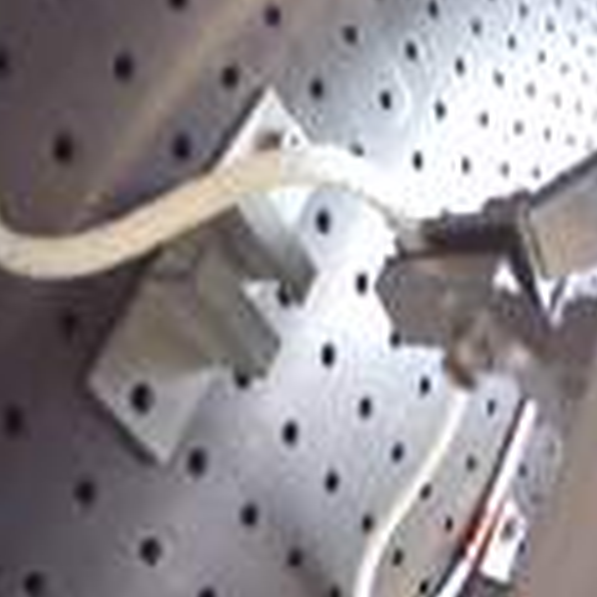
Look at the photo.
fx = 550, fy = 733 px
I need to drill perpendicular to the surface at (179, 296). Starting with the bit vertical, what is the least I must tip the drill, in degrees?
88
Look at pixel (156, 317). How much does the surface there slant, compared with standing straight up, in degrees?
88
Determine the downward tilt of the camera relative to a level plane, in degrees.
52
